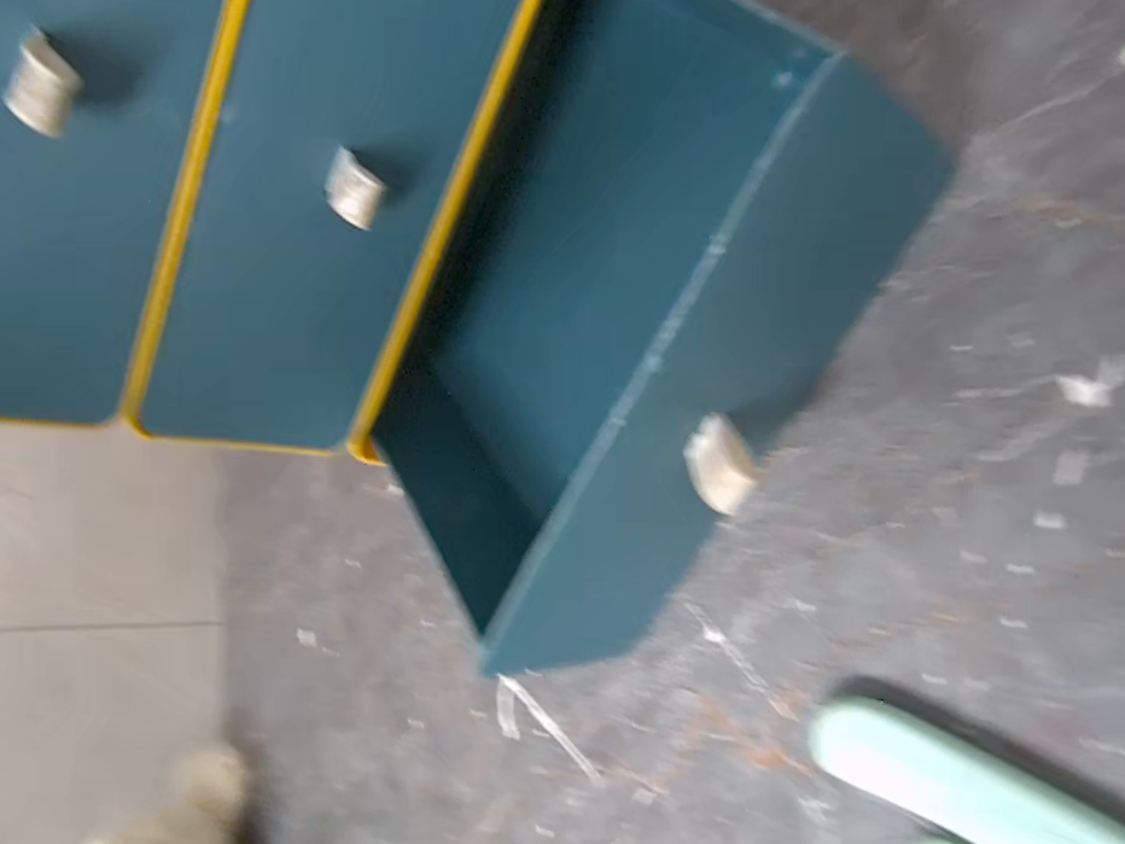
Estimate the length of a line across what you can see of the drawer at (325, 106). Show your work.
Real span ≈ 6.6 cm
Edges: (229, 79), (463, 146)
Span in the image = √((463 - 229)² + (146 - 79)²) = 243 px
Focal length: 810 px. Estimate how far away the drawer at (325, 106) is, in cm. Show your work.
Distance from the camera = focal length · real span / span in the image = 810 · 6.6 / 243 = 22.0 cm
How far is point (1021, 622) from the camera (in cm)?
20.1
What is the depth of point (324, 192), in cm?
23.9
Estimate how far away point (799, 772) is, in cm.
24.3
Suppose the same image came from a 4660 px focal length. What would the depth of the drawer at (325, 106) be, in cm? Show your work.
Distance from the camera = focal length · real span / span in the image = 4660 · 6.6 / 243 = 126.6 cm
